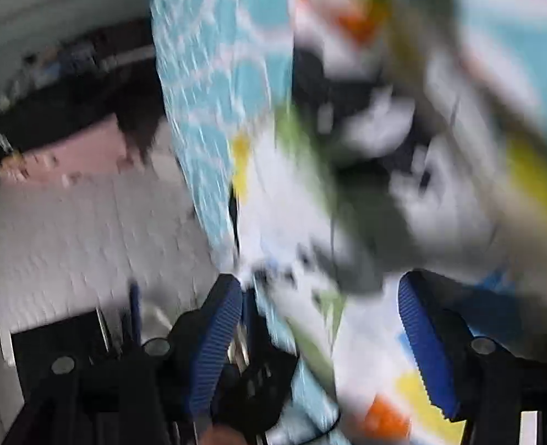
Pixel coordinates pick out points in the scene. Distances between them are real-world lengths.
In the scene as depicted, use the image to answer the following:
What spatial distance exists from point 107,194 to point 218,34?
1799 mm

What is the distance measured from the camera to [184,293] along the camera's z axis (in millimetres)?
1663

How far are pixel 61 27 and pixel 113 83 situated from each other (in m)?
0.583

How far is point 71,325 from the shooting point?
126.5cm

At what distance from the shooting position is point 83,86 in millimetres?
1585

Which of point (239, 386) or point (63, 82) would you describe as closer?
point (239, 386)

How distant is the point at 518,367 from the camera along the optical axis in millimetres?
60

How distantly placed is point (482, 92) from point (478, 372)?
8.6cm

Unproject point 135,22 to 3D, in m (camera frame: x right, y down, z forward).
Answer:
(-0.951, -1.255, 1.778)

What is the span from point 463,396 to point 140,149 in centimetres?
213.2

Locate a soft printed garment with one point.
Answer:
(368,211)

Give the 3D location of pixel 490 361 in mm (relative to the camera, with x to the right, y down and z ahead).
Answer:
(50, 35, 64)

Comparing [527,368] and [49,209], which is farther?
[49,209]

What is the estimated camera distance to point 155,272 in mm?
1686

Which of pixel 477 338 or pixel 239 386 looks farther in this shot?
pixel 239 386

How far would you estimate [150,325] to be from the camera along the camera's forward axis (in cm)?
64.3

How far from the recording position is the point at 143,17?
1.774 metres

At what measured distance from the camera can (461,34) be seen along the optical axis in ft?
0.284
